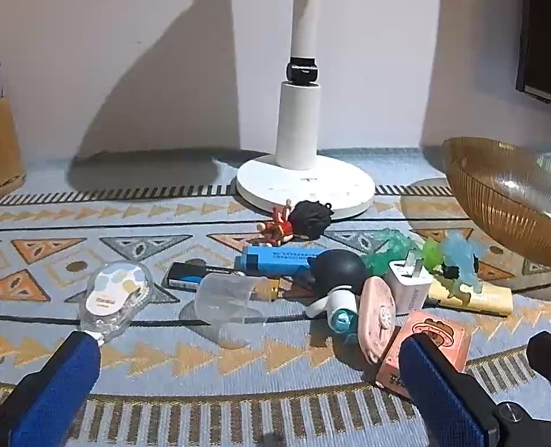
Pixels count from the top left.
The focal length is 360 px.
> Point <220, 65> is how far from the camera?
0.421 m.
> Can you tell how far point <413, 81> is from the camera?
0.460 m.
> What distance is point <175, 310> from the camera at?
0.230 m.
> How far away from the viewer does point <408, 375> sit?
0.102 m.
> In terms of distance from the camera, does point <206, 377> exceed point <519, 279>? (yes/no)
No.
